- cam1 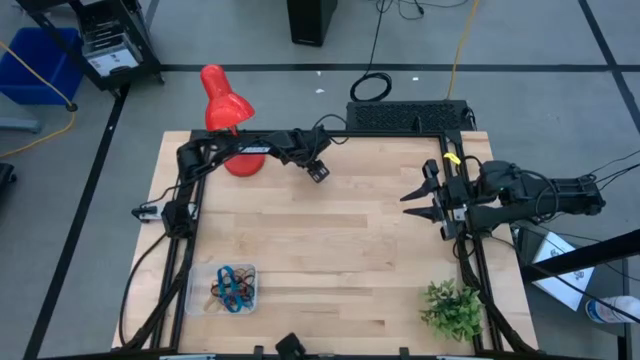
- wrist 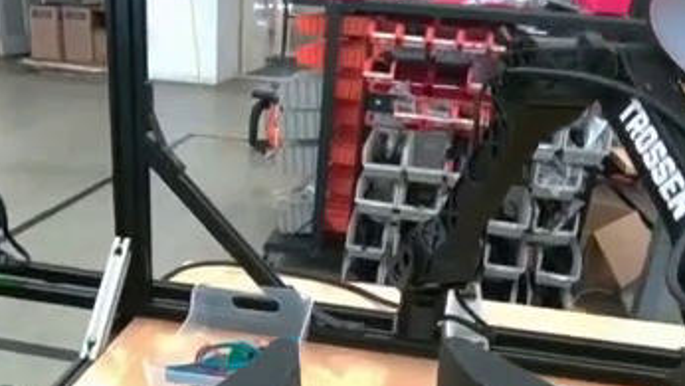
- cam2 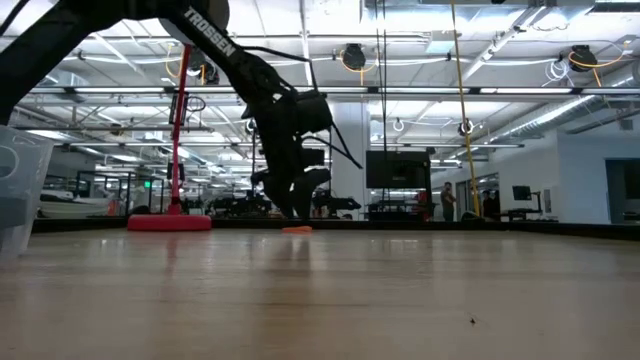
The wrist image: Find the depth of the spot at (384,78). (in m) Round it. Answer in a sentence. The estimated depth of the spot at (384,78) from the camera is 2.4 m.
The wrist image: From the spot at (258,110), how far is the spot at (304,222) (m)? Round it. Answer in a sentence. From the spot at (258,110) to the spot at (304,222) it is 2.1 m.
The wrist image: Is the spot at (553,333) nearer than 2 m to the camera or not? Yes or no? yes
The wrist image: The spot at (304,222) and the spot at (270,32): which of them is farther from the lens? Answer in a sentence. Comparing the spot at (270,32) and the spot at (304,222), the more distant object is the spot at (270,32).
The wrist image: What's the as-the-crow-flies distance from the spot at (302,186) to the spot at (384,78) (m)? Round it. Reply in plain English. Straight-line distance, the spot at (302,186) to the spot at (384,78): 0.8 m.
